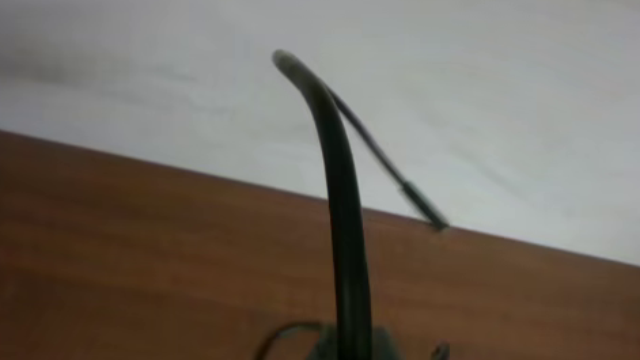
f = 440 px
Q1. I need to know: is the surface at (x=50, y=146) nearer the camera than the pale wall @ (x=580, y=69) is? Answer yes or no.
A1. no

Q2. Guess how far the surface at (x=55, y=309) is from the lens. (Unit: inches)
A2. 18.2 inches

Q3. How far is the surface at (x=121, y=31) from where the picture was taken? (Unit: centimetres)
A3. 38.2 centimetres

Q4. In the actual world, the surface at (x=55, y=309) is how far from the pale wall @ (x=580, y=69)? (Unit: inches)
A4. 20.9 inches

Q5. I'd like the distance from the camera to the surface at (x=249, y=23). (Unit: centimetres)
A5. 35.0 centimetres

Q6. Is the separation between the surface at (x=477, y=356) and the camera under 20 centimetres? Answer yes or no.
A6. no

